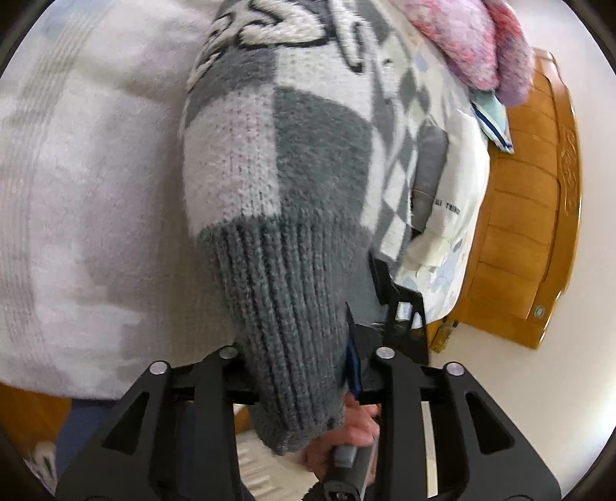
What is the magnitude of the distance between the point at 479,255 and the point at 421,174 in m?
0.741

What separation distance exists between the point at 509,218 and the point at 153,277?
1181 mm

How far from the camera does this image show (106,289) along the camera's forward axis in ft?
0.515

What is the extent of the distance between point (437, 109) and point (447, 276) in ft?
1.934

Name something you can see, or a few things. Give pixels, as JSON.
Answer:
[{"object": "checkered sweater", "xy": [277, 162]}, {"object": "white bedspread", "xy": [77, 185]}, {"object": "pink fluffy blanket", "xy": [474, 42]}]

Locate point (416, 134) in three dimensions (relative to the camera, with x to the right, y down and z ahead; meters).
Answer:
(0.205, -0.215, 0.378)

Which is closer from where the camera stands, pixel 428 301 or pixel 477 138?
pixel 477 138

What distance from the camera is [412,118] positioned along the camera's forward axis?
36.4 centimetres

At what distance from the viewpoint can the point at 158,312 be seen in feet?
0.635

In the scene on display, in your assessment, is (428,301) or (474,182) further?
(428,301)

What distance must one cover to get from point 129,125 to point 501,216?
1.190 m

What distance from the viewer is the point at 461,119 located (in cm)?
32.3

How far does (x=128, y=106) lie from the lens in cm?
12.7

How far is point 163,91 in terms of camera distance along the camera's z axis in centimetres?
14.0

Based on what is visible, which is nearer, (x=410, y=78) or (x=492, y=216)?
(x=410, y=78)

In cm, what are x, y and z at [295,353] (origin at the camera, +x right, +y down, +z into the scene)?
(-0.4, 3.3, 6.9)

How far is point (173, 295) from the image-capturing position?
0.651 ft

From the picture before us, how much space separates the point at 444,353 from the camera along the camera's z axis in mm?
1063
